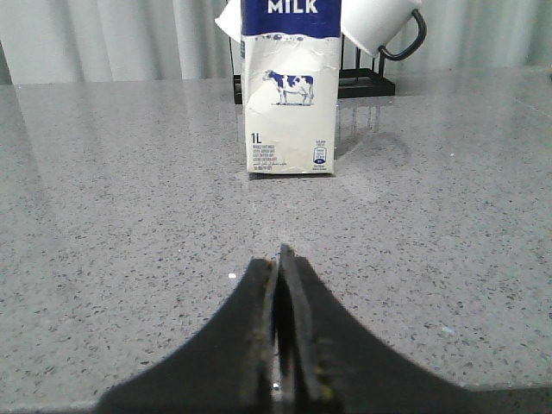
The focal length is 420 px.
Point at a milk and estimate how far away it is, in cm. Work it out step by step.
Position in the image: (290, 36)
Opposite edges: (242, 87), (337, 87)
Span in pixels = 337 − 242 = 95 px
Actual span ≈ 7.3 cm
Depth = focal length × actual span / span in pixels = 420 × 7.3 / 95 = 32.3 cm
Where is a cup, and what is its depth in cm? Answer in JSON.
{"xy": [371, 21], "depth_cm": 53.4}
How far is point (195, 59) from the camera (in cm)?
73.5
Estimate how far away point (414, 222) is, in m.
0.29
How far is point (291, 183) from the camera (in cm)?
35.4
